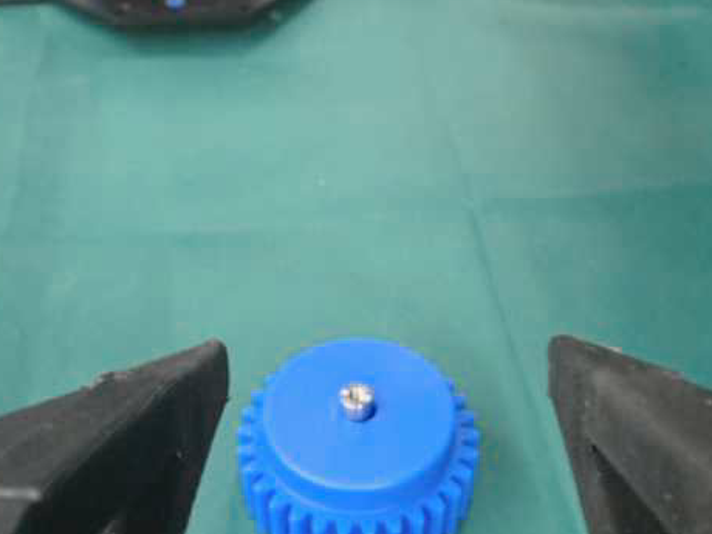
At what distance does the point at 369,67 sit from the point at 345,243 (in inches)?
5.99

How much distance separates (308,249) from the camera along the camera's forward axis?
0.468 metres

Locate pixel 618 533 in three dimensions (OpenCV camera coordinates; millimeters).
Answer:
(34, 34, 128)

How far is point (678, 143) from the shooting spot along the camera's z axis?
53.2 centimetres

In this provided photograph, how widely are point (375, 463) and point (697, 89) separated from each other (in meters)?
0.340

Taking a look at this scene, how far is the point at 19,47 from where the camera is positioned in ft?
1.947

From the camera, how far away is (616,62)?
58.8 cm

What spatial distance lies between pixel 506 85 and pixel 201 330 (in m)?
0.242

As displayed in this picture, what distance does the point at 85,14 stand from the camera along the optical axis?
612mm

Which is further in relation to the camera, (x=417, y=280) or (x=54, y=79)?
(x=54, y=79)

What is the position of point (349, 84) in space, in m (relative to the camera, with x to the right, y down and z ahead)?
(-0.004, -0.102, 0.568)

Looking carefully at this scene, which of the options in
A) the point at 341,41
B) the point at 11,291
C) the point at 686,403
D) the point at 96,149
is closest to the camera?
the point at 686,403

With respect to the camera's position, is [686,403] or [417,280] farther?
[417,280]

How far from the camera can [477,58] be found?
0.590 m

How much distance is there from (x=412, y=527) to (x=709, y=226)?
23.7 centimetres

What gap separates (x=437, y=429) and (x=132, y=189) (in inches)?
8.79

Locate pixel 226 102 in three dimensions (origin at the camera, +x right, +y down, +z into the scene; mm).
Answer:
(-70, -89, 554)

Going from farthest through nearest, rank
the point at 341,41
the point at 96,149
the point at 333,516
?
the point at 341,41, the point at 96,149, the point at 333,516

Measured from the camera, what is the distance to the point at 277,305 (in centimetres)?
44.1

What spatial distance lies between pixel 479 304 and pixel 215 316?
0.115 meters

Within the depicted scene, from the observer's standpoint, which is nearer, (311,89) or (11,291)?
(11,291)

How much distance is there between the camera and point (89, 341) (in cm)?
42.6

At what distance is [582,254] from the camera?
18.38 inches
